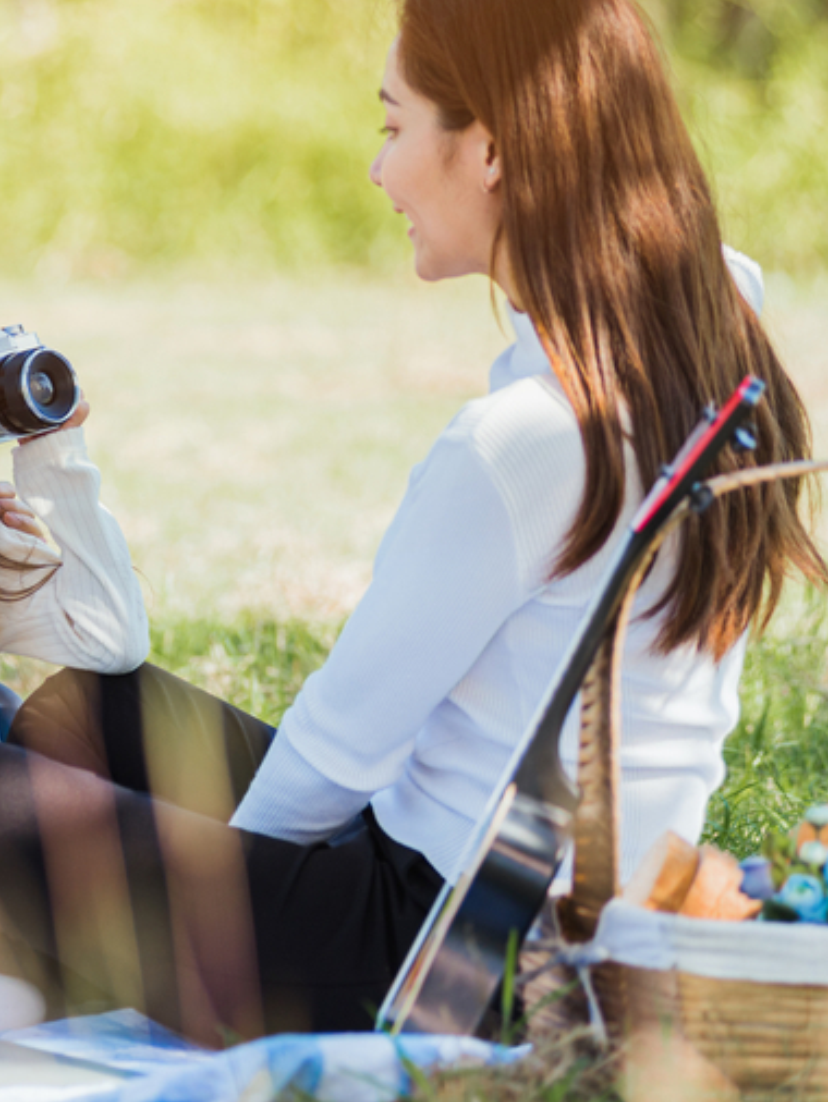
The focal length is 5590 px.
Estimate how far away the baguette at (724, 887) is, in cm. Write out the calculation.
Edge pixels: (677, 911), (759, 911)
Actual size: about 5.6 cm
Size in pixels = 759 - 677 = 82 px
Depth = focal length * actual size / size in pixels = 5590 * 5.6 / 82 = 381.8 cm
